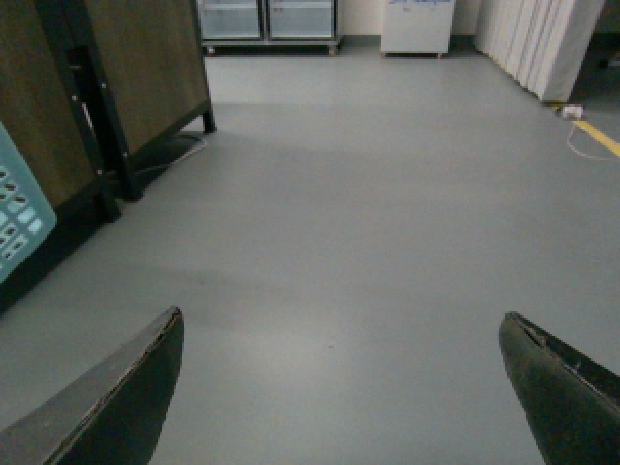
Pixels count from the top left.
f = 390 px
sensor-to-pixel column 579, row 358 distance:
7.8 centimeters
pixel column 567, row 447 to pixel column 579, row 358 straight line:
1.8 centimeters
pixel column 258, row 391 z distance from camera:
67.9 centimeters
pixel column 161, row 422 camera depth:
8.7 centimeters
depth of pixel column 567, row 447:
7.7 centimeters
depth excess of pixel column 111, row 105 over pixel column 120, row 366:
103.0 centimeters
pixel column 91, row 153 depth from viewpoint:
106.2 centimeters
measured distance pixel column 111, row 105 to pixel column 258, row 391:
91.6 centimeters
